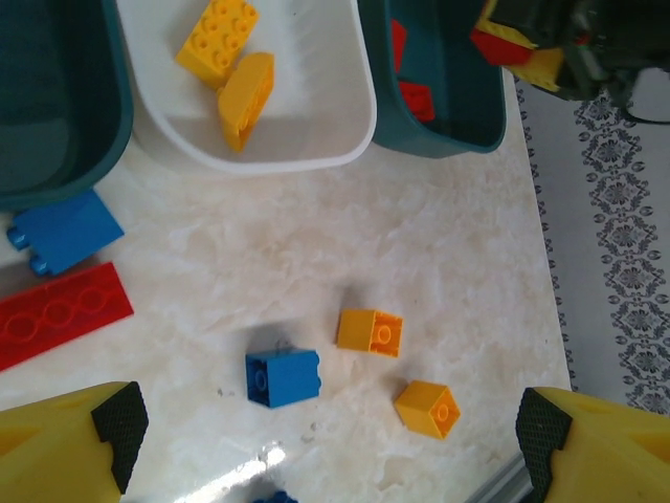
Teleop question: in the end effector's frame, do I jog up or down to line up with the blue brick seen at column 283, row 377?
Down.
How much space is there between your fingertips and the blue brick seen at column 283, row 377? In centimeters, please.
17.9 cm.
